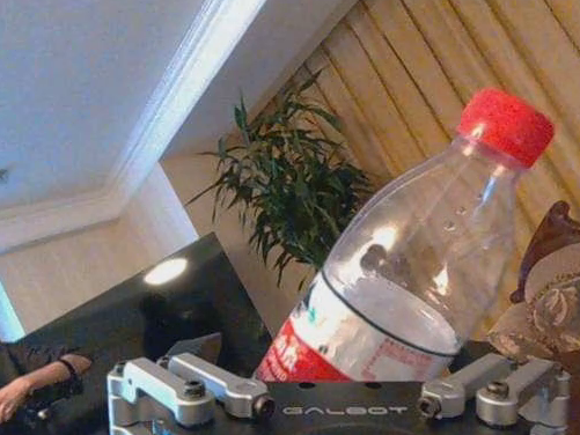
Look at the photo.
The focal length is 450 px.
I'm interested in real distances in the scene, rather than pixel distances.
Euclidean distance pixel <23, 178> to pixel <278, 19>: 5.9 ft
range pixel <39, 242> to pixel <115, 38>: 5.4 ft
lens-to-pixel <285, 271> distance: 10.2 ft
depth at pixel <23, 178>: 9.1 ft
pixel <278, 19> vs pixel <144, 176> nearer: pixel <278, 19>
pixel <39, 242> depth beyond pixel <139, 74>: 2.0 ft
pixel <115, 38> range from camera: 7.0 ft
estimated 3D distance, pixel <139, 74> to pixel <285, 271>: 5.0 ft
